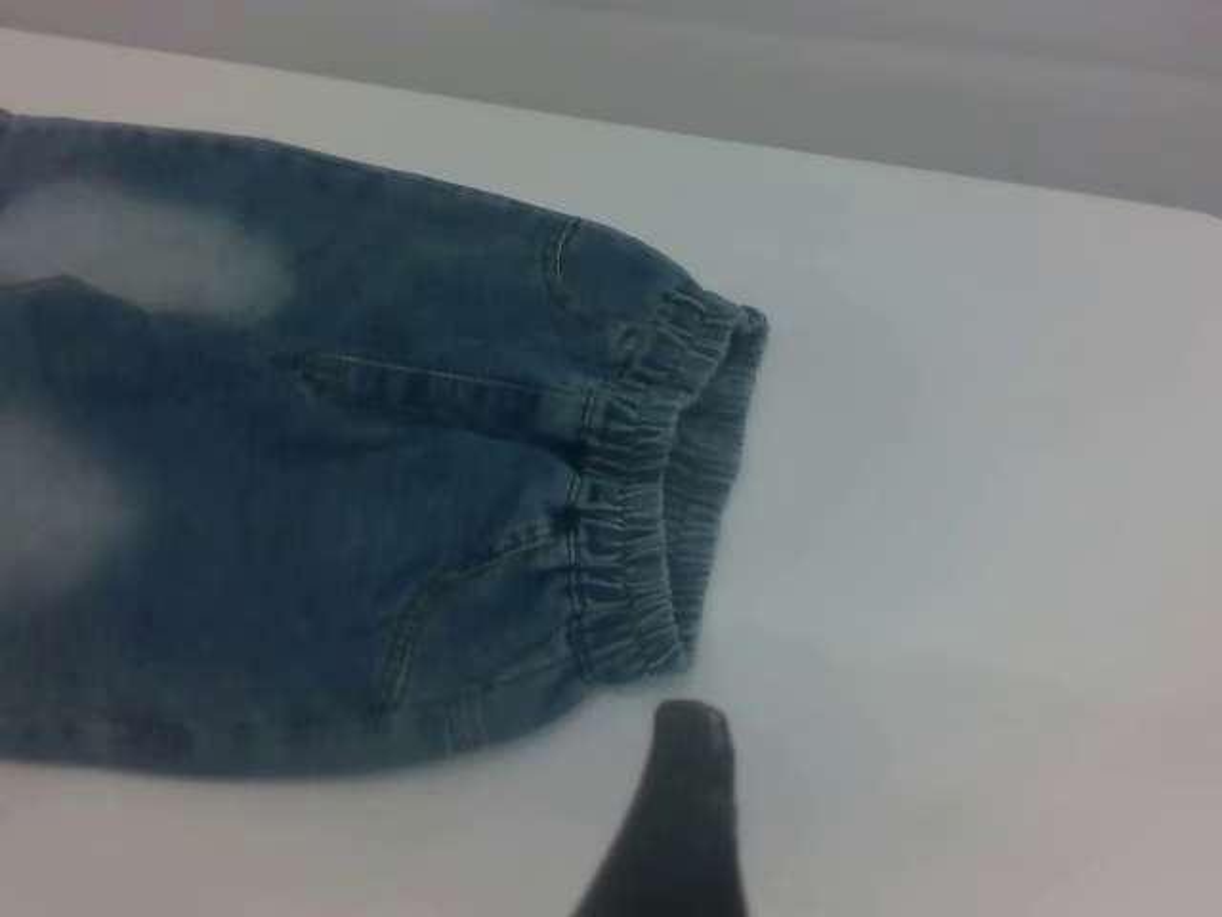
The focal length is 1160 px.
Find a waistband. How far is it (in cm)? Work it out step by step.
Position in the image: (631, 516)
Opposite edges: (583, 471), (725, 502)
Size in the image = sqrt((725 - 583)^2 + (502 - 471)^2) = 145 px
True size ≈ 6.5 cm
Distance from the camera = focal length * true size / size in the image = 1160 * 6.5 / 145 = 52.0 cm
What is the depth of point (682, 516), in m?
0.514
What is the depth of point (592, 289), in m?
0.588
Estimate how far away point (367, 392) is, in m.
0.543
